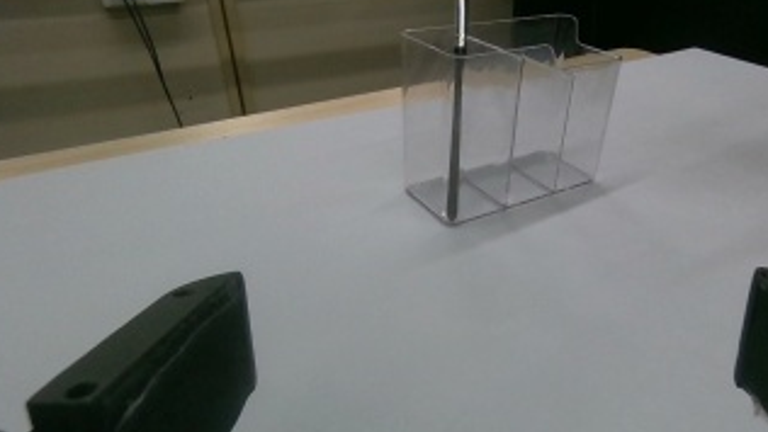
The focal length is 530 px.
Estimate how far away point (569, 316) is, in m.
0.26
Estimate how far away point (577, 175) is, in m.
0.36
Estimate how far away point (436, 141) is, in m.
0.30
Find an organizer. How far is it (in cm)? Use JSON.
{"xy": [509, 100], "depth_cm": 28.9}
